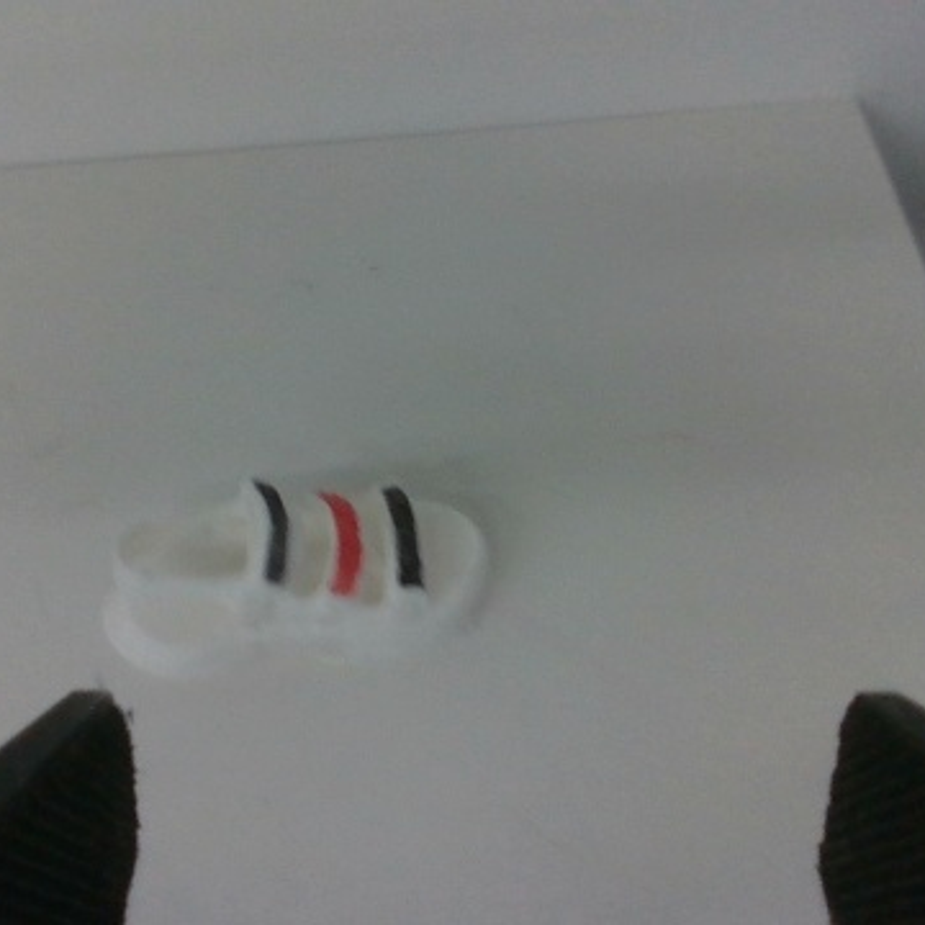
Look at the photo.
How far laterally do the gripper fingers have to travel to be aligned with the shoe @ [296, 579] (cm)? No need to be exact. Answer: 5 to the left
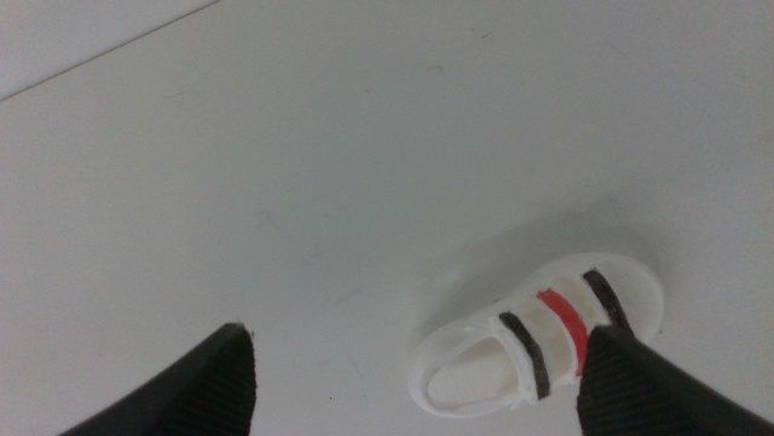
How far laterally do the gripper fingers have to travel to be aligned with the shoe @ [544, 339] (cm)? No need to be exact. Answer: 7 to the right
